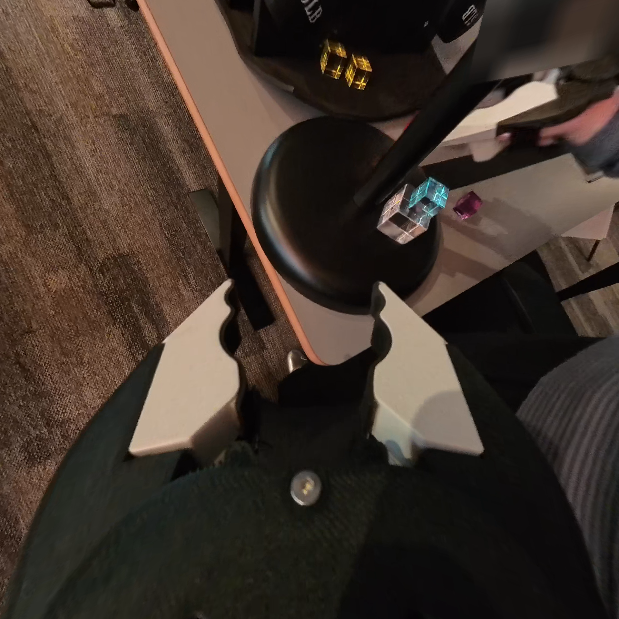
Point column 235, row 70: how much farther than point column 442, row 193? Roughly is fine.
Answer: 6 cm
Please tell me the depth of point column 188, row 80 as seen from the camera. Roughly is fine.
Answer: 29 cm
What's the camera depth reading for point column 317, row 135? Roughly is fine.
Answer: 30 cm
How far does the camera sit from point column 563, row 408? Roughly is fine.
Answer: 15 cm
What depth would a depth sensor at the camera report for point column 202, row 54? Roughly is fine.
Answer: 30 cm
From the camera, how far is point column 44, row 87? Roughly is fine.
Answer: 88 cm
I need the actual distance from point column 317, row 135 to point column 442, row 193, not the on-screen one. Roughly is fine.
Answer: 15 cm
